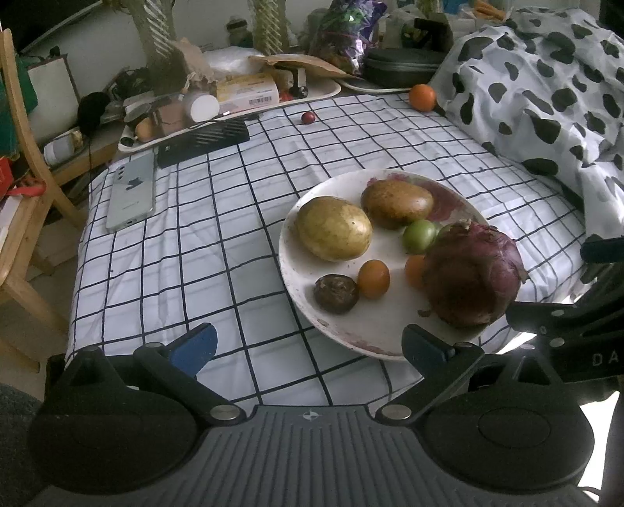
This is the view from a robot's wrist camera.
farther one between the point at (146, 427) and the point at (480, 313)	the point at (480, 313)
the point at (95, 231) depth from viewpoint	309 millimetres
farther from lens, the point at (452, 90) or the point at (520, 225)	the point at (452, 90)
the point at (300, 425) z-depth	57 millimetres
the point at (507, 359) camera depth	76 millimetres
